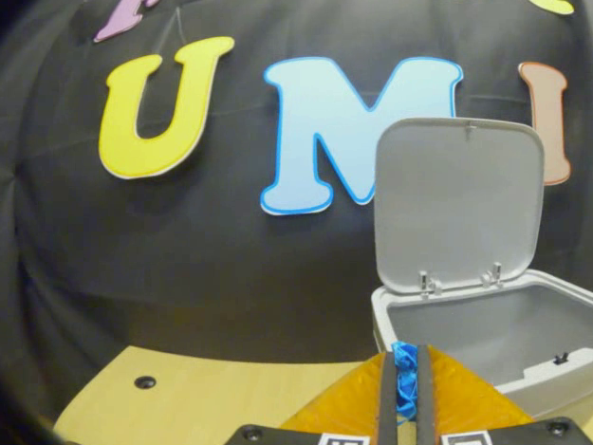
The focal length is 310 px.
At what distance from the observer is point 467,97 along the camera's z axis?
0.535m

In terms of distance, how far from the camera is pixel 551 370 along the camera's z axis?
0.117m

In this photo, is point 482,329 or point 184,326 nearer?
point 482,329

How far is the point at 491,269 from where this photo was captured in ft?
1.052

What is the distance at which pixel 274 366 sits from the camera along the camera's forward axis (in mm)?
640

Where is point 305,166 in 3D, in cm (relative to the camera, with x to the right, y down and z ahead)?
(1.5, -12.3, 58.8)

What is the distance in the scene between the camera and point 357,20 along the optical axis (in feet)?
1.801

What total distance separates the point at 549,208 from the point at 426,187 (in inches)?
20.16

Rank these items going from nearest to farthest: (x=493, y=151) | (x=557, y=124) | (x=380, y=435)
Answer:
1. (x=380, y=435)
2. (x=493, y=151)
3. (x=557, y=124)

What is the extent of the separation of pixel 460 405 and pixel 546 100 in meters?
0.801

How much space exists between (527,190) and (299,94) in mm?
472

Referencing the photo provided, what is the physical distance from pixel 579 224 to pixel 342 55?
30.40 inches

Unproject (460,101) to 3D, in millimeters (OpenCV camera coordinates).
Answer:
(335, -307, 538)

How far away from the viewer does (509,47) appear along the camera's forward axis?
1.639 ft

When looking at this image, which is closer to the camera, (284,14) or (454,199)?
(454,199)

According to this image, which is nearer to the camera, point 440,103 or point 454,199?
point 454,199

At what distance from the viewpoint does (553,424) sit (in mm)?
43

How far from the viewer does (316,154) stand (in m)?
0.583

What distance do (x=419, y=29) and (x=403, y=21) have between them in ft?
0.152

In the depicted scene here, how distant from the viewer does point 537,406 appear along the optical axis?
114mm

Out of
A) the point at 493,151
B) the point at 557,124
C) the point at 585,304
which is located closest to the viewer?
the point at 585,304

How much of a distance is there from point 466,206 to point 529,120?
0.470m

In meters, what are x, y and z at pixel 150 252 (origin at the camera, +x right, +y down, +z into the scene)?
(-0.363, 0.080, 0.677)
